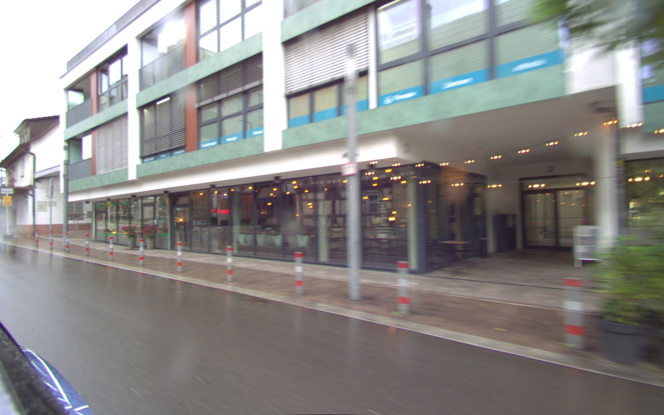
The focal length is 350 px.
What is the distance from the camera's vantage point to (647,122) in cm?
720

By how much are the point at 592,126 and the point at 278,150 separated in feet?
24.2

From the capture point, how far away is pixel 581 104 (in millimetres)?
6030

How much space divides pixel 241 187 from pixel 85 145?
13129 mm

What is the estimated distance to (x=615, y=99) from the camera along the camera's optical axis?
5.80 m

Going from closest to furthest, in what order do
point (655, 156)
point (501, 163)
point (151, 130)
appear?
point (655, 156) < point (501, 163) < point (151, 130)

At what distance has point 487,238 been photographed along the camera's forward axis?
10976 mm

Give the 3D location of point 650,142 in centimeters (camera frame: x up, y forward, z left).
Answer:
(132, 736, -690)

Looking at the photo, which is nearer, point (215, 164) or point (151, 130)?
point (215, 164)

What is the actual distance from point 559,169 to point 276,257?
10480 millimetres

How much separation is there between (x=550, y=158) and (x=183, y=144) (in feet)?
41.6

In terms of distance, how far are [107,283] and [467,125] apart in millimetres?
11948

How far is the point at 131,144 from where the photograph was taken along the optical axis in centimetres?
1422

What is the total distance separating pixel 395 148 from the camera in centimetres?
735

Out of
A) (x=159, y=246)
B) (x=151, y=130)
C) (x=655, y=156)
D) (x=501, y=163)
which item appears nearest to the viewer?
(x=655, y=156)

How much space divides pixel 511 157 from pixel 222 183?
9.89m

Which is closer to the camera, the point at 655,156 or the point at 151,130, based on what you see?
the point at 655,156

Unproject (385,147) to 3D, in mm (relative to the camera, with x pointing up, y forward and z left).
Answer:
(1244, 7476, -1276)

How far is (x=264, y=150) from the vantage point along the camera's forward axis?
30.9ft

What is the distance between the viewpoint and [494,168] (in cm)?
1277

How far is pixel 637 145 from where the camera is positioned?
24.4 feet

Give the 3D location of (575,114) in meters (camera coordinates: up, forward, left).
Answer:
(1.71, 6.59, -4.75)
